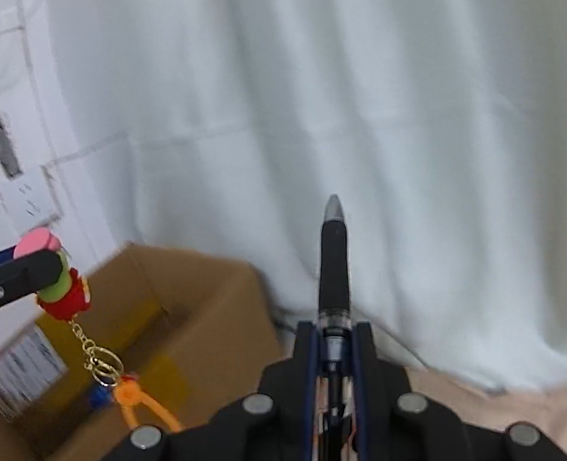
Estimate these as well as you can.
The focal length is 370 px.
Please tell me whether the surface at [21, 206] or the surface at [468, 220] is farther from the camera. surface at [21, 206]
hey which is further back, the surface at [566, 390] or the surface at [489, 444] surface at [566, 390]
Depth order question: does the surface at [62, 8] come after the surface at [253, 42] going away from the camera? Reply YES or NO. YES
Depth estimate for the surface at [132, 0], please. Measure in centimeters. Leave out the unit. 29.0
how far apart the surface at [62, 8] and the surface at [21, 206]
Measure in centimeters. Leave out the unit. 29.7
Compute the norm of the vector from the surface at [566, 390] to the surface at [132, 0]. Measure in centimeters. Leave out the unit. 60.6
